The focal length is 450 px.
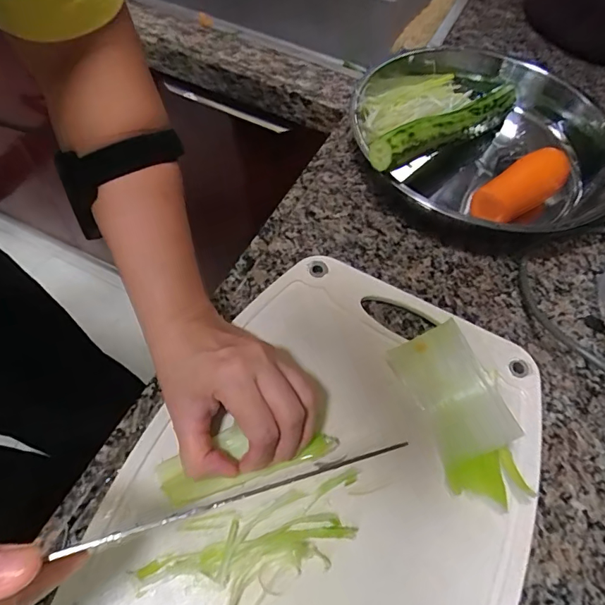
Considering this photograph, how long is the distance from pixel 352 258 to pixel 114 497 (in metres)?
0.271

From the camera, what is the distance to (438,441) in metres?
0.323

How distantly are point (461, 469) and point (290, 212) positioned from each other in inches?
10.77

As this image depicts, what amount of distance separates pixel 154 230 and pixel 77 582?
0.228 metres

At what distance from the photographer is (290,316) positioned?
381 millimetres

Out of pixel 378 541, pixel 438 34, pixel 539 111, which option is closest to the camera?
pixel 378 541

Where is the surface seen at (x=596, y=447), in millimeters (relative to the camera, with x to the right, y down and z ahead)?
(224, 110, 342)

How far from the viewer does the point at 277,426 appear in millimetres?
279

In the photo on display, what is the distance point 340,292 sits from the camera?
1.299 ft

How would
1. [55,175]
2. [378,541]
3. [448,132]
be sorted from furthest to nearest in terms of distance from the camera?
[55,175], [448,132], [378,541]

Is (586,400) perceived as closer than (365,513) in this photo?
No

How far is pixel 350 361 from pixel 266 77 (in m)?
0.392

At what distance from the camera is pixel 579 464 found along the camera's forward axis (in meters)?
0.335

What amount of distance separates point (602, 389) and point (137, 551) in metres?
0.367

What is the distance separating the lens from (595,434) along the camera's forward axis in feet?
1.142

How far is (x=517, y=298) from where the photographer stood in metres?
0.409

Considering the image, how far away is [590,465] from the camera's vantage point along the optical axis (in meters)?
0.335

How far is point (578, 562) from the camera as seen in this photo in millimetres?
300

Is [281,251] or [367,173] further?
[367,173]

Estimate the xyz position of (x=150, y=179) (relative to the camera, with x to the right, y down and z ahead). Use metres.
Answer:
(-0.108, -0.087, 0.320)

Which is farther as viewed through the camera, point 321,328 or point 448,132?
point 448,132

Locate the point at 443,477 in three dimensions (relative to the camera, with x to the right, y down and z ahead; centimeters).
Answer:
(9.8, 12.1, 31.2)

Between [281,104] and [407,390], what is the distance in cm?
39.8
